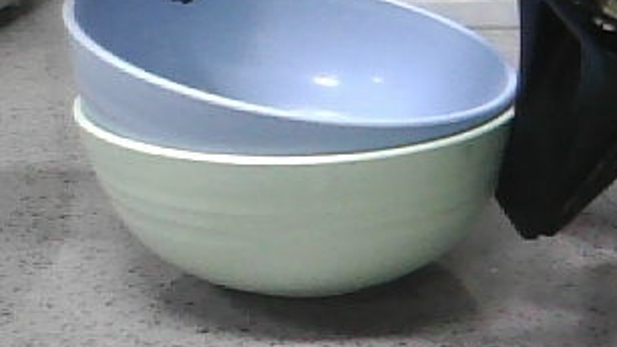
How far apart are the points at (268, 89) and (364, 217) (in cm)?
12.2
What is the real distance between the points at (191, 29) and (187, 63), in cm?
1.2
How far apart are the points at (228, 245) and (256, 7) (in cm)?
12.7
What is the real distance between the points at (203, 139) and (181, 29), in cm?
11.1
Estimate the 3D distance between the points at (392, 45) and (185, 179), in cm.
12.9
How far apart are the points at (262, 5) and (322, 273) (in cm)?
13.1
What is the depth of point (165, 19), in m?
0.331
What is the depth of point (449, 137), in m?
0.256
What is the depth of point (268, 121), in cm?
23.7
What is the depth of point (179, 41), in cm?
33.8
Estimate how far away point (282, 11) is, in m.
0.353
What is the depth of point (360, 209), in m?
0.252
